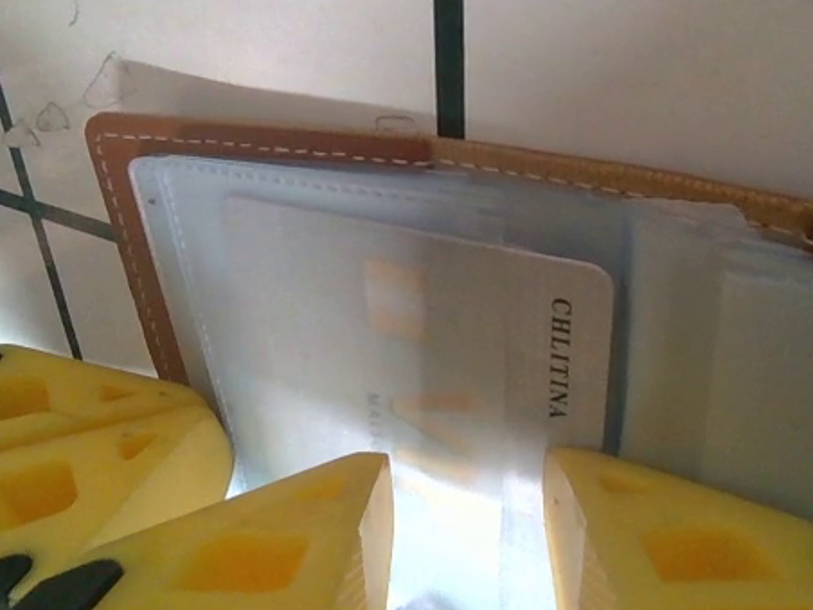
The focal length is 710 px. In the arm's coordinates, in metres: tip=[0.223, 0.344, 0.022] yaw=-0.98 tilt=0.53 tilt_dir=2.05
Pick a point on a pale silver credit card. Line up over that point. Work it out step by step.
Pale silver credit card: pixel (443, 353)
Where the gripper would land: (483, 472)
Error right in the picture ~ -0.005 m
Error up in the picture ~ 0.018 m
Picture right, in the arm's axes = (cos(yaw), sin(yaw)) = (cos(-0.98), sin(-0.98)) = (0.557, -0.830)
Picture up, in the arm's axes = (-sin(yaw), cos(yaw)) = (0.830, 0.557)
Move = error right * picture right + error up * picture up = -0.005 * (0.557, -0.830) + 0.018 * (0.830, 0.557) = (0.012, 0.014) m
Goal = tip + move = (0.223, 0.344) + (0.012, 0.014) = (0.235, 0.358) m
Length of the move = sqrt(0.012**2 + 0.014**2) = 0.018 m
Lined up already (within 0.02 m)? 0.018 < 0.02, so yes
